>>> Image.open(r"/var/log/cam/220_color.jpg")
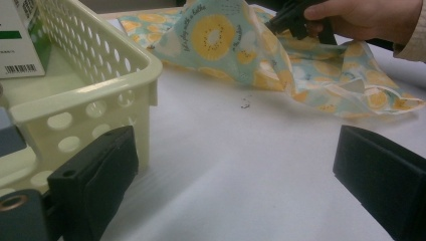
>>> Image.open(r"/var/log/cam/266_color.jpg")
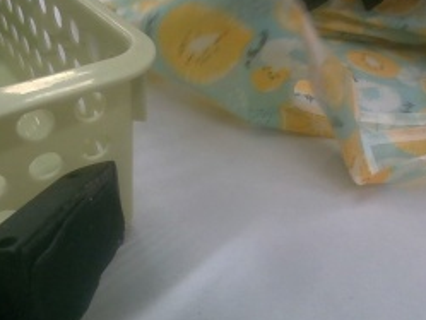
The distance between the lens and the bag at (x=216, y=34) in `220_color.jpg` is 9.6 inches.
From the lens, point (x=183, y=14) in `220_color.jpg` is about 9.5 inches away.
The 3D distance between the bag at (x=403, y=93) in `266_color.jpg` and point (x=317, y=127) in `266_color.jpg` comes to 3.7 inches.
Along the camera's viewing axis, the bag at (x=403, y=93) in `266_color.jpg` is 10.4 inches out.
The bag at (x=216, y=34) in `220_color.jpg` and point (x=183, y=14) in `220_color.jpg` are 1.7 inches apart.
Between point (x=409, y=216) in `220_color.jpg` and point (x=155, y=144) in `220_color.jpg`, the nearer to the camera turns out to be point (x=409, y=216) in `220_color.jpg`.
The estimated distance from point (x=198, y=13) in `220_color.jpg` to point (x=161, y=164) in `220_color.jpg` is 6.5 inches.
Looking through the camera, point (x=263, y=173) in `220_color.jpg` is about 6.9 inches away.
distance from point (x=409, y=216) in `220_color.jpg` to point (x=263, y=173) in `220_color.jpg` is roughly 4.6 inches
